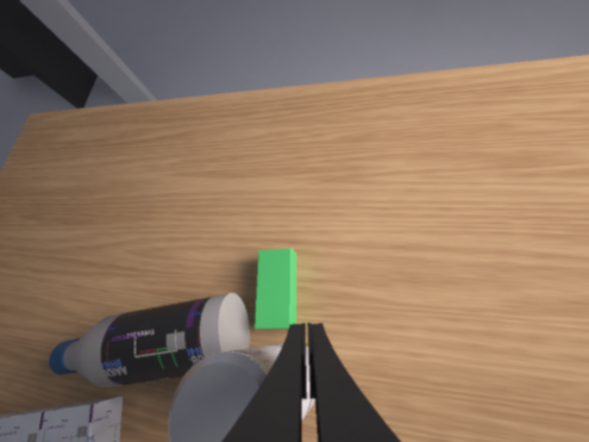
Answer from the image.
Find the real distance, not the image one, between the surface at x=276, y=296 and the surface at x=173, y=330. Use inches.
3.4
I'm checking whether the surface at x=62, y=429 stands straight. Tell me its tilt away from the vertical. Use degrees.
90
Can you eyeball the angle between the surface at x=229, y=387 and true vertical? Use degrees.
90
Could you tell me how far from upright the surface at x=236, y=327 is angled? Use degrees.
0
